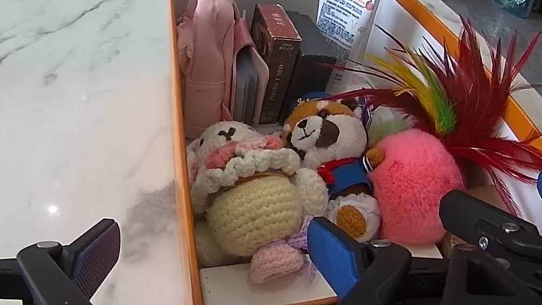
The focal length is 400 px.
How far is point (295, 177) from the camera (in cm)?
22.9
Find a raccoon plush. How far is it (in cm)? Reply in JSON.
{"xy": [326, 137], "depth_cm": 25.2}
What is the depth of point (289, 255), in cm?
19.5
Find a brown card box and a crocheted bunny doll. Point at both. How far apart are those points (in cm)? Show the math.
Brown card box: at (274, 57), depth ≈ 29.3 cm
Crocheted bunny doll: at (251, 196), depth ≈ 19.8 cm
Gap across the image ≈ 9.2 cm
Depth gap = 29.3 − 19.8 = 9.5 cm
Distance = √(gap across the image² + depth gap²) = √(9.2² + 9.5²) = 13.2 cm
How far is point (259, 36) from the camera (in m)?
0.307
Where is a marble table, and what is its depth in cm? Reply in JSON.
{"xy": [0, 95], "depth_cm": 36.3}
